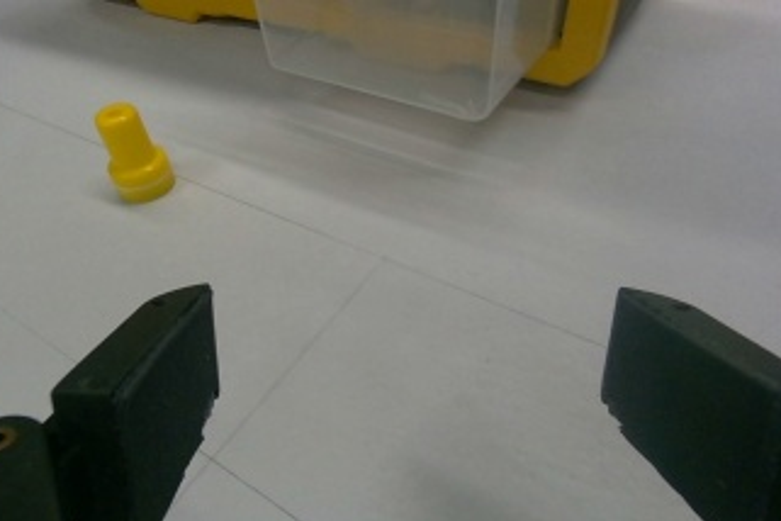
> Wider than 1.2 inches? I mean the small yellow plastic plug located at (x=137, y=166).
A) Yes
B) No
B
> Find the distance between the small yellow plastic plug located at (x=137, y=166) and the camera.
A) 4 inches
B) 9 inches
B
